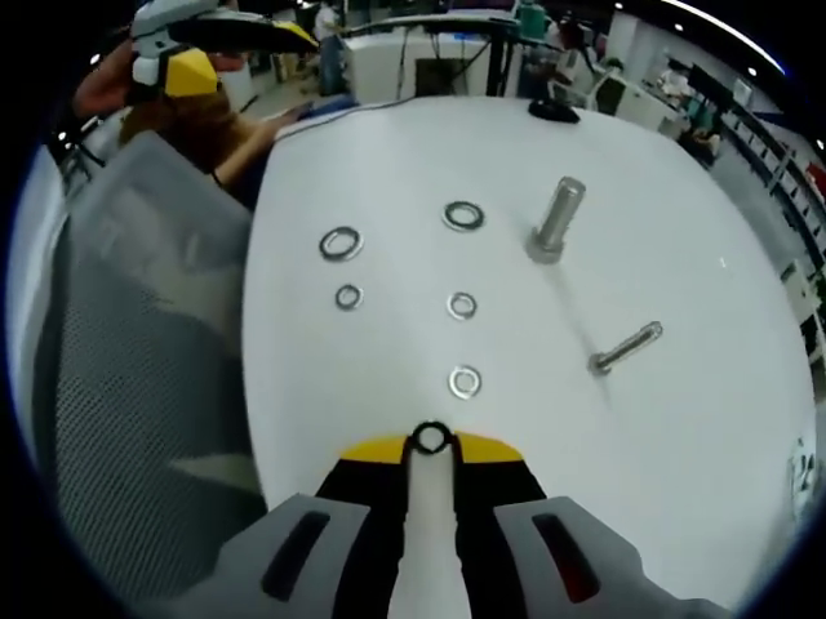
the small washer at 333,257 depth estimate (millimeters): 196
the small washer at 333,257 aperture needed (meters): 0.035
